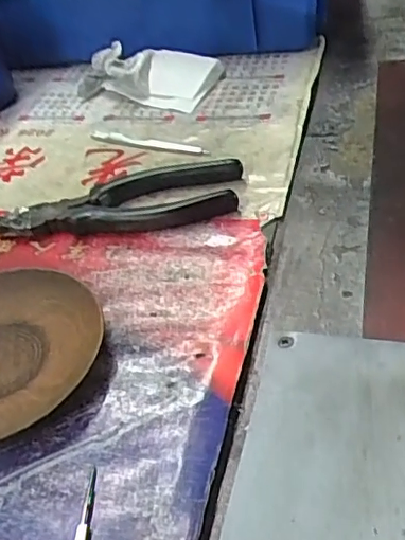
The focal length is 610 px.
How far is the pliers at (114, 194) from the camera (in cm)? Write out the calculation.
Opposite edges: (0, 224), (241, 179)
Physical size across the line of sight ≈ 17.0 cm
Size in the image = sqrt((241 - 0)^2 + (224 - 179)^2) = 245 px
Depth = focal length * physical size / size in the image = 610 * 17.0 / 245 = 42.3 cm
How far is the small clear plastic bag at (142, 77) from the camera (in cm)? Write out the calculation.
Opposite edges: (91, 57), (222, 76)
Physical size across the line of sight ≈ 11.8 cm
Size in the image = sqrt((222 - 91)^2 + (76 - 57)^2) = 132 px
Depth = focal length * physical size / size in the image = 610 * 11.8 / 132 = 54.5 cm
